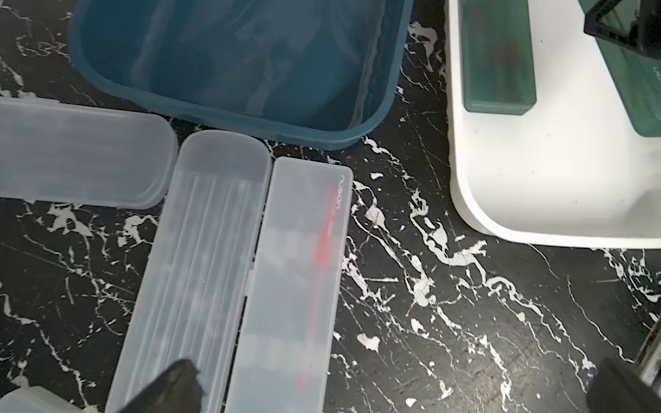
The real-world distance between pixel 565,78 and pixel 17,180 is approximately 0.504 meters.
In the real scene, pixel 523,156 and pixel 117,39 are separated by 0.375 meters, point to point.
Pixel 474,304 and pixel 571,327 sit about 0.093 meters from each other.
